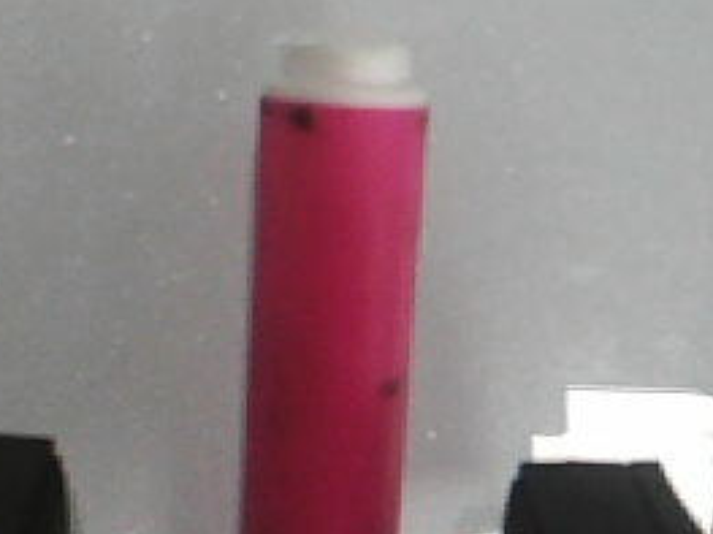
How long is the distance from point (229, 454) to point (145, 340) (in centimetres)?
1.5

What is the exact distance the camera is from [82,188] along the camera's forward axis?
128mm

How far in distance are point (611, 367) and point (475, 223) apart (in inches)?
0.86

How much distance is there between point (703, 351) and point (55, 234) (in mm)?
69

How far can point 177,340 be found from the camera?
0.133 m

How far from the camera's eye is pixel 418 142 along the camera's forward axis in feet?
0.388

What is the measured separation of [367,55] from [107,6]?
0.026 m

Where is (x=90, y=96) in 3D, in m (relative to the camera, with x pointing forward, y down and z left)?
(0.127, -0.016, 0.026)

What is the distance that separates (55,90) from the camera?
0.126 meters

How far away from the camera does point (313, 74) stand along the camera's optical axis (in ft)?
0.388

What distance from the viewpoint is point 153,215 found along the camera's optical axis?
0.426 feet

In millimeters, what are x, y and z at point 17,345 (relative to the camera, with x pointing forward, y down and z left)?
(129, 8, 33)

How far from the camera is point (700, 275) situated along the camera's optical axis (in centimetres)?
14.3

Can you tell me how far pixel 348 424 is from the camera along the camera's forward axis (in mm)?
120

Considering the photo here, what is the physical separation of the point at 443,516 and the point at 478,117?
4.2 centimetres

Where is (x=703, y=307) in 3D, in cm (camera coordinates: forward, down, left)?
(14.4, 0.4, -3.7)

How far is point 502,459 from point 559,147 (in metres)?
0.033

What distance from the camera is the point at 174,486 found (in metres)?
0.135
